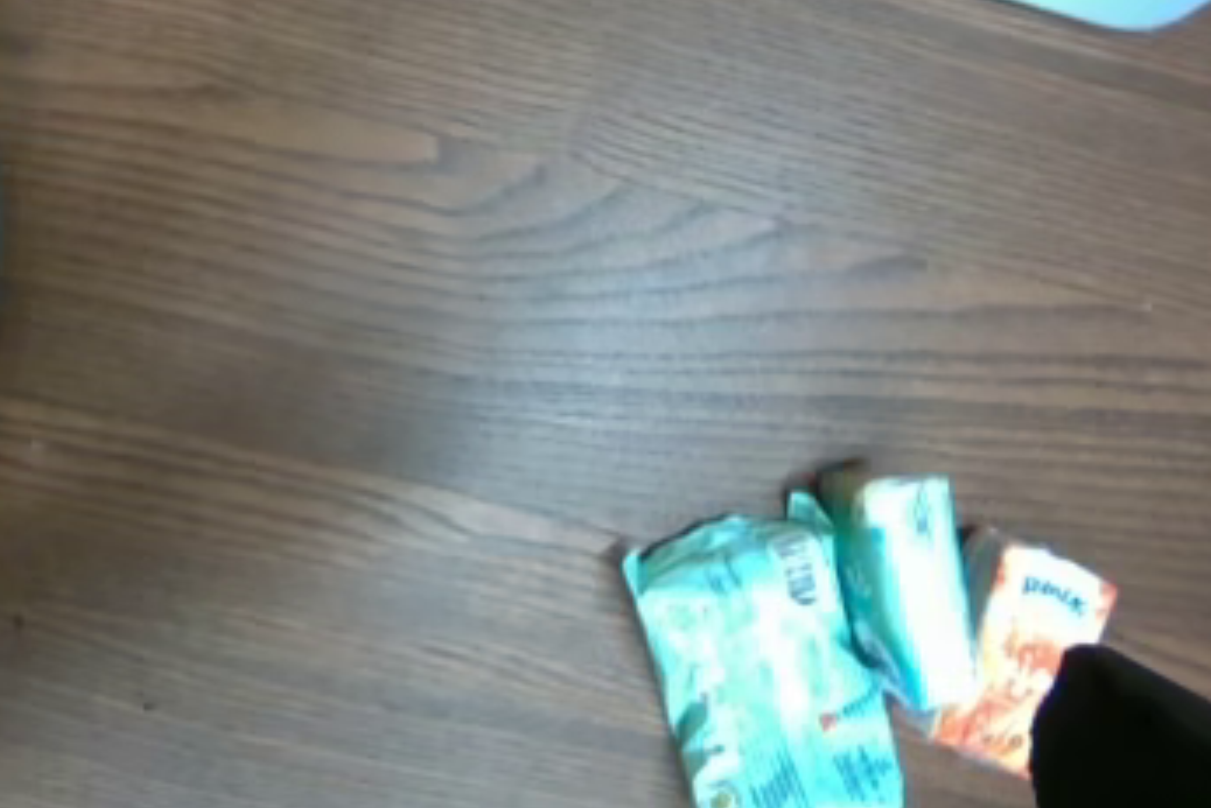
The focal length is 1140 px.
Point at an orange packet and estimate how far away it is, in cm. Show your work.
Pixel: (1044, 603)
Opposite edges: (967, 754), (1049, 549)
Apparent size = sqrt((1049 - 967)^2 + (754 - 549)^2) = 221 px
Actual size: about 7.7 cm
Distance = focal length * actual size / apparent size = 1140 * 7.7 / 221 = 39.7 cm
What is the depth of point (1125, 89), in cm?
43.7
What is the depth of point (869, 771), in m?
0.383
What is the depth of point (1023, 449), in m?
0.427
